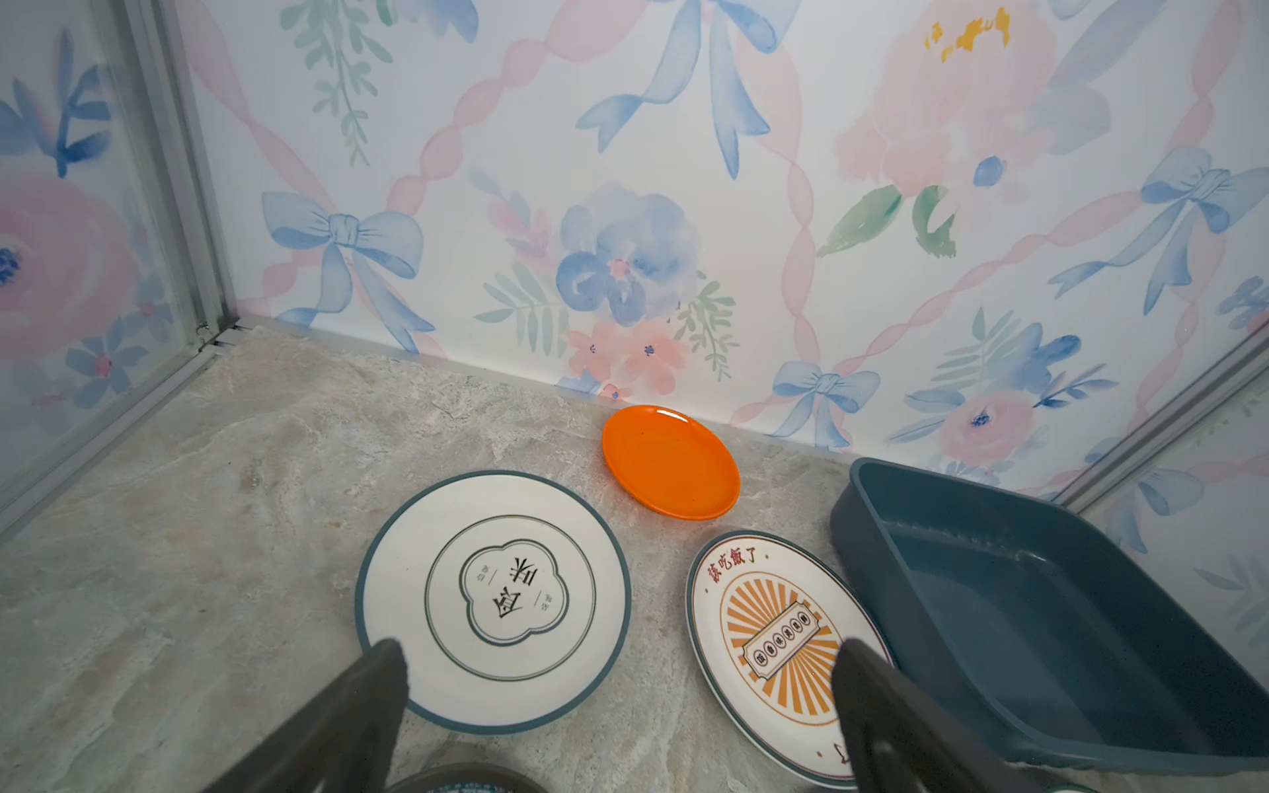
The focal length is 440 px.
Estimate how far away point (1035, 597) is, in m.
0.49
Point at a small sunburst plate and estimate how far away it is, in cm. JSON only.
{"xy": [770, 651], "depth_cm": 34.3}
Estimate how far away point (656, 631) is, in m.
0.33
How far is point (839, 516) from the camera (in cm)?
44.9
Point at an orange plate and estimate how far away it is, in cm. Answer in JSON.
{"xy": [670, 459], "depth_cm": 47.2}
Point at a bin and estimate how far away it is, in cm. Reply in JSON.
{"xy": [855, 529], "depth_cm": 42.0}
